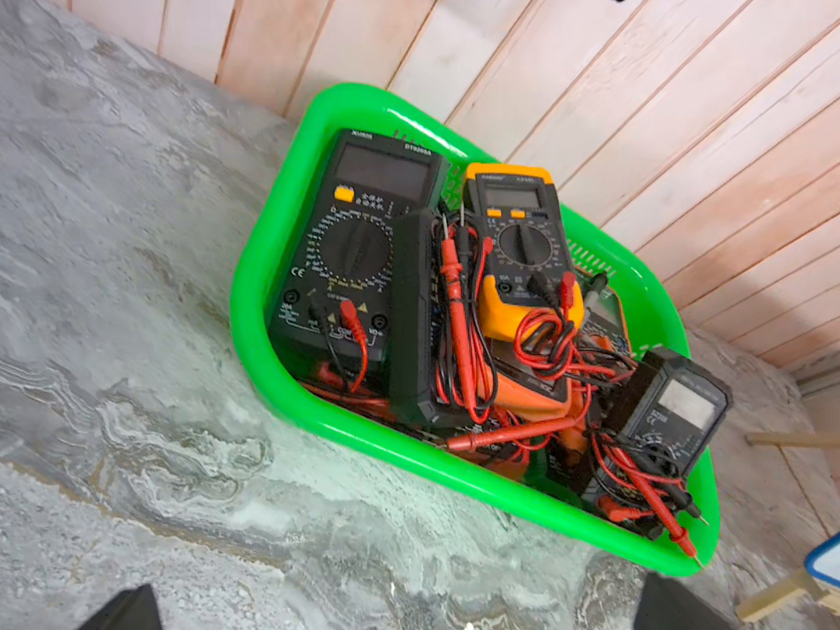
* **the basket at [368, 109] left or right of hand:** left
* **the basket at [368, 109] vertical offset from gripper line, gripper frame (centimetres; positive means down):** -4.4
* **the orange-cased multimeter at [510, 198] sideways correction (centimetres; count right as positive):** 8.1
